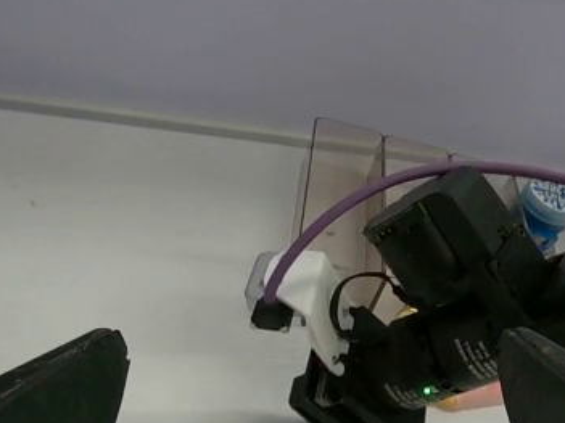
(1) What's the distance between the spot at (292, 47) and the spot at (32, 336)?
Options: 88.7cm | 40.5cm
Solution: 40.5cm
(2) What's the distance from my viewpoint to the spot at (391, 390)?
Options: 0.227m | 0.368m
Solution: 0.368m
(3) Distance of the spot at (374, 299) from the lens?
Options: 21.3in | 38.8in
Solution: 21.3in
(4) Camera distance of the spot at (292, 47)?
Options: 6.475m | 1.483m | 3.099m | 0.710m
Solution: 0.710m
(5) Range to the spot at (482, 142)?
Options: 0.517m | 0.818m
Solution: 0.818m
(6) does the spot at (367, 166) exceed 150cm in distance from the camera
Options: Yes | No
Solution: No
